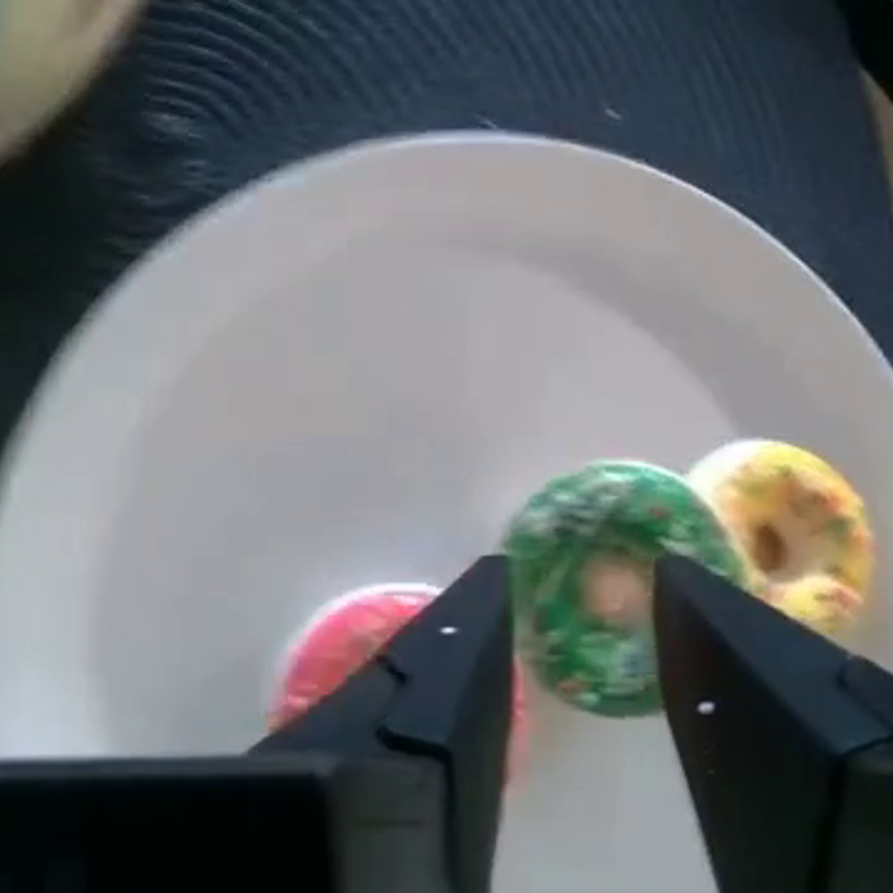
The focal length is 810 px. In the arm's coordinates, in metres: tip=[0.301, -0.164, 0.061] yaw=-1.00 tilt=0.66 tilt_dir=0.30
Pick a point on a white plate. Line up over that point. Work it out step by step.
White plate: pixel (286, 422)
Where the gripper would land: (504, 616)
Error right in the image ~ -0.048 m
Error up in the image ~ 0.039 m
Image right, in the arm's axes = (cos(yaw), sin(yaw)) = (cos(-1.00), sin(-1.00)) = (0.540, -0.841)
Image up, in the arm's axes = (-sin(yaw), cos(yaw)) = (0.841, 0.540)
Move = error right * image right + error up * image up = -0.048 * (0.540, -0.841) + 0.039 * (0.841, 0.540) = (0.007, 0.061) m
Target = tip + move = (0.301, -0.164) + (0.007, 0.061) = (0.308, -0.103) m
Distance to move = sqrt(0.007**2 + 0.061**2) = 0.061 m
Lined up already (within 0.02 m)? 0.061 >= 0.02, so no
